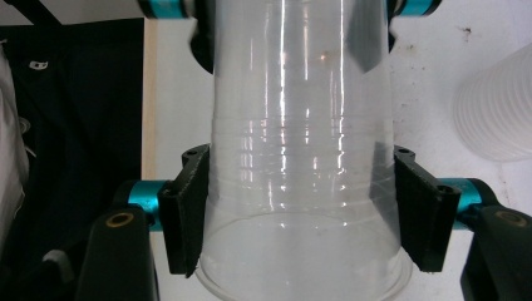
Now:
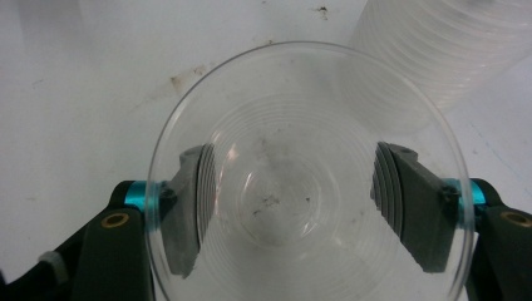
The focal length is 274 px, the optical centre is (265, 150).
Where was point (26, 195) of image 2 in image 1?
[208, 103]
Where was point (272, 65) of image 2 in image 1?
[406, 68]
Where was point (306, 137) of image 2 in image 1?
[412, 134]
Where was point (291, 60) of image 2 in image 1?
[423, 69]
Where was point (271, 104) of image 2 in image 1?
[394, 99]
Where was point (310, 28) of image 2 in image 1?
[449, 44]
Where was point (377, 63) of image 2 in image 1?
[501, 102]
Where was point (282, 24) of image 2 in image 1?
[427, 33]
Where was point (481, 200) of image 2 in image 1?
on the gripper
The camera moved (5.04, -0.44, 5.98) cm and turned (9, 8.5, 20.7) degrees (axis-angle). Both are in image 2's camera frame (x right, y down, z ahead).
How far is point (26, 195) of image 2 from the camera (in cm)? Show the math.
Match in image 1: (208, 103)
Lens distortion: small
Corrected for the turn = (208, 103) rotated by (-9, -8.5, -20.7) degrees = (160, 176)
Parallax in x = 160 − 26 = 134 px
Pixels from centre = 160 − 265 = -105 px
Depth = (focal length × move right − pixels from centre × move ahead) / parallax = (274 × 5.04 − (-105) × 5.98) / 134 = (1380.96 − (-627.9)) / 134 = 2008.86 / 134 = 15.0 cm
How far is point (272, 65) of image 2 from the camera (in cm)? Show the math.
Match in image 1: (406, 68)
Lens distortion: small
Corrected for the turn = (406, 68) rotated by (-9, -8.5, -20.7) degrees = (327, 82)
Parallax in x = 327 − 272 = 55 px
Pixels from centre = 327 − 265 = 62 px
Depth = (focal length × move right − pixels from centre × move ahead) / parallax = (274 × 5.04 − 62 × 5.98) / 55 = (1380.96 − 370.76) / 55 = 1010.2 / 55 = 18.4 cm
